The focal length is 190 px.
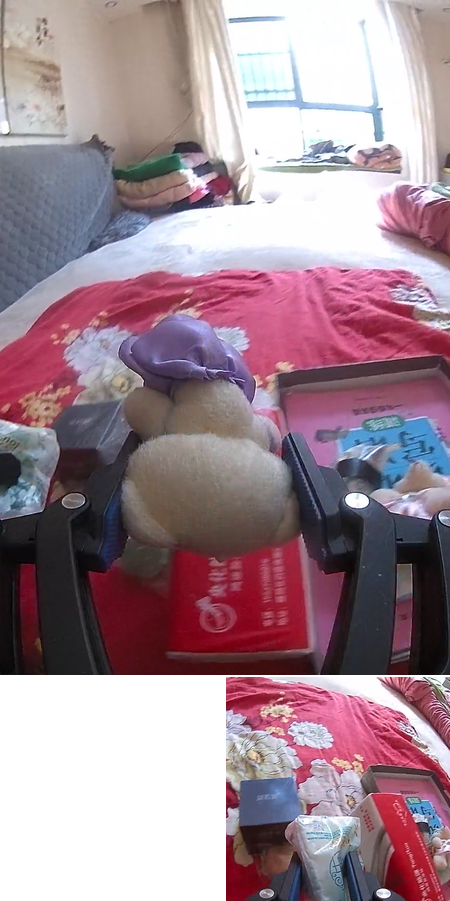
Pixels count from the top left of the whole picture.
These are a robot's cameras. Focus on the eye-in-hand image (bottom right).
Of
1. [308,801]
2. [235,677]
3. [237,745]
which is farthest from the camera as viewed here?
[235,677]

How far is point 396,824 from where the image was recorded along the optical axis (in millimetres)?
228

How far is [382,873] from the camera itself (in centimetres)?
20.5

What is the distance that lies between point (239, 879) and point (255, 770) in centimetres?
18.6

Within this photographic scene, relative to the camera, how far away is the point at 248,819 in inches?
7.63

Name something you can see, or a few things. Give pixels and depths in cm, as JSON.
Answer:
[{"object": "dark blue box", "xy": [267, 809], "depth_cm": 20.9}]

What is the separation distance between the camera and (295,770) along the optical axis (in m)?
0.34

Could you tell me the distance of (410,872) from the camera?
0.19 meters

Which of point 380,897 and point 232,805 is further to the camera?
point 232,805

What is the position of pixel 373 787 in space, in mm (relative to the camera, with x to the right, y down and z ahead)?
(67, -3, 355)

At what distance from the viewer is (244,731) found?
37.6 centimetres

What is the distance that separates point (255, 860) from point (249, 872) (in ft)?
0.06

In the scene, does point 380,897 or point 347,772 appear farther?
point 347,772

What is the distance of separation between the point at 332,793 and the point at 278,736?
0.602 ft

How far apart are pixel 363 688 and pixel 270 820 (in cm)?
84.3

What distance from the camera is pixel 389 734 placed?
1.775 feet

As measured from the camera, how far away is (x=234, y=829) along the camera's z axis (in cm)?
24.2

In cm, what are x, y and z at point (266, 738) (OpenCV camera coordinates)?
(-14.7, -10.8, 37.2)
